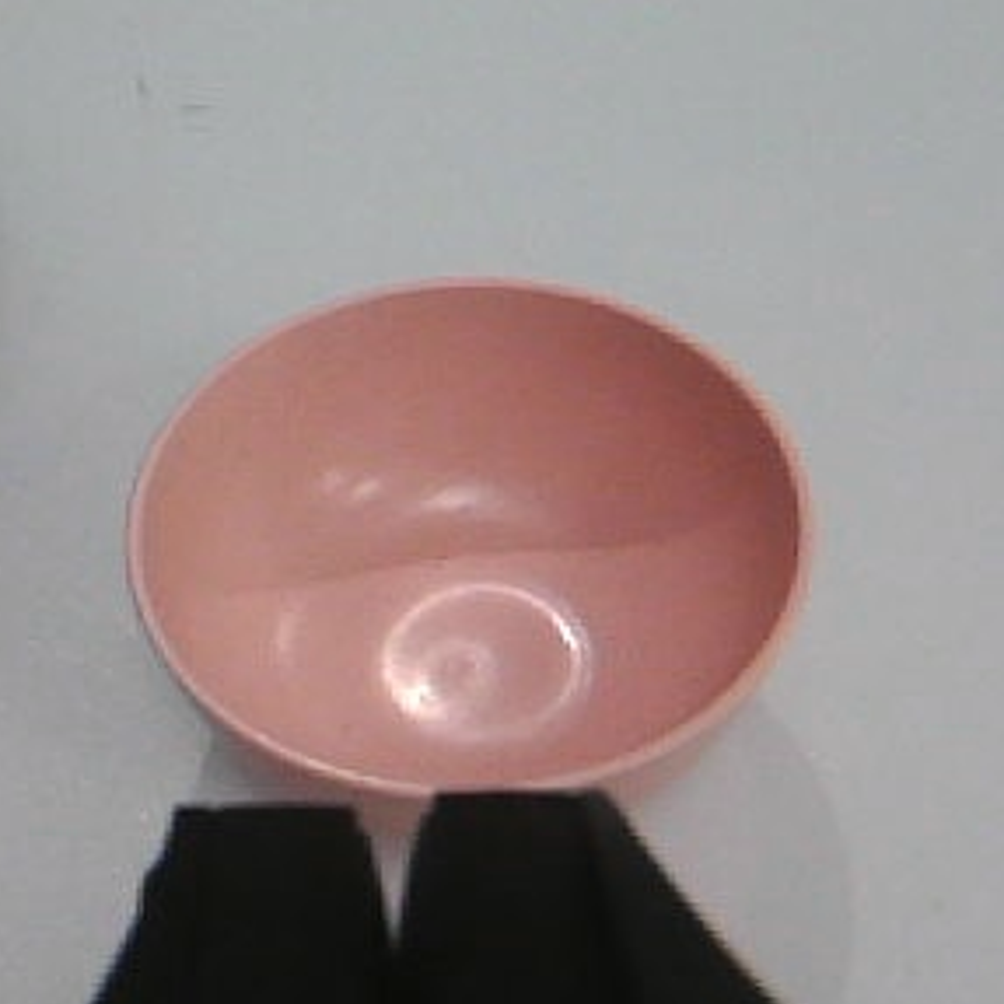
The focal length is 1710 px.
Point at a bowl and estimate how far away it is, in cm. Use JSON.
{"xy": [470, 533], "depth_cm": 40.5}
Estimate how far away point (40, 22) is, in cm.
59.1
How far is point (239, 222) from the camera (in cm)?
51.1
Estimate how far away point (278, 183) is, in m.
0.52
